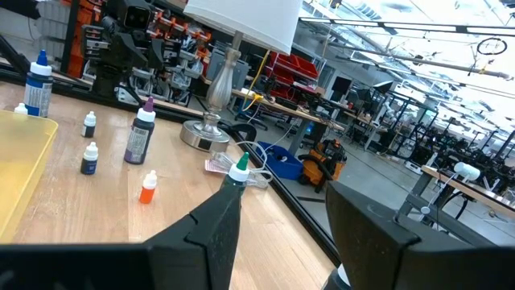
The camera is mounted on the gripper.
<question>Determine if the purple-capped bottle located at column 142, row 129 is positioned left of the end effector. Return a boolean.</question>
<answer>True</answer>
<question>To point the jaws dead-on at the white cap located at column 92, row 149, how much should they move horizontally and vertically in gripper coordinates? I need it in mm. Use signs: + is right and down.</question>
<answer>-249, 78</answer>
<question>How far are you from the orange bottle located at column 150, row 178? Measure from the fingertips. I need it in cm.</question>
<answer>30.0</answer>
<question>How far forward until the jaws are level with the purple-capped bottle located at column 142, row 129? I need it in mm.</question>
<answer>317</answer>
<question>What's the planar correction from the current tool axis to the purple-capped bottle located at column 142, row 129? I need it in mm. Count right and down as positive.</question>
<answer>-206, 70</answer>
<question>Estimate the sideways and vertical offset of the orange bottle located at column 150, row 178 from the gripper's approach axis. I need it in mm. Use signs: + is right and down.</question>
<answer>-162, 113</answer>
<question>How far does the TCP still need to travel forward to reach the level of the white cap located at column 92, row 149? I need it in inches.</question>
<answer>9.7</answer>
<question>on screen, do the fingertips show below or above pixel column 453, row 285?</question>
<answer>Above</answer>
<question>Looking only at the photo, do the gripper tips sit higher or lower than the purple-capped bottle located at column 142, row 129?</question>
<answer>Lower</answer>
